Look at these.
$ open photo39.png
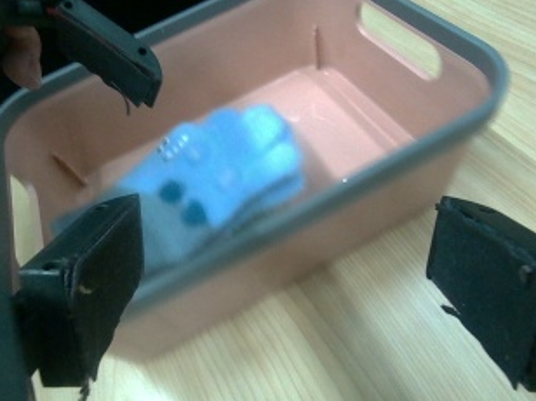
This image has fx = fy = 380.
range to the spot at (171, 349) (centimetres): 22.5
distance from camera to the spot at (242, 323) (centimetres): 22.7
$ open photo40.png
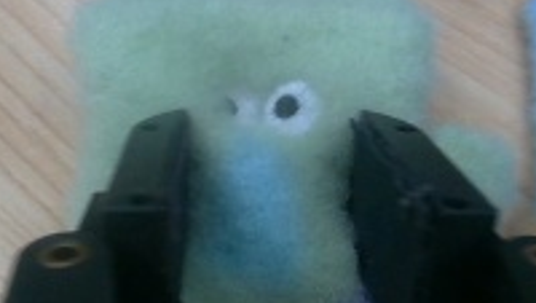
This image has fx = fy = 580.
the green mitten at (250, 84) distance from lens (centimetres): 9.3
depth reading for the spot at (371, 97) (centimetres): 9.4
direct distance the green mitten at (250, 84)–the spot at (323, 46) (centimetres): 1.3
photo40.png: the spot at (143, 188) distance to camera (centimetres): 6.9
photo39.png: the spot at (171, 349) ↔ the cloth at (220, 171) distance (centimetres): 11.2
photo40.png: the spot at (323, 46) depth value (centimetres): 9.4
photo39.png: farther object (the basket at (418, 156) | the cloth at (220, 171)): cloth
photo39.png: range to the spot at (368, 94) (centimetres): 30.7
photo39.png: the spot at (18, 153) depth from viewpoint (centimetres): 24.8
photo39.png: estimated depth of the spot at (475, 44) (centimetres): 19.8
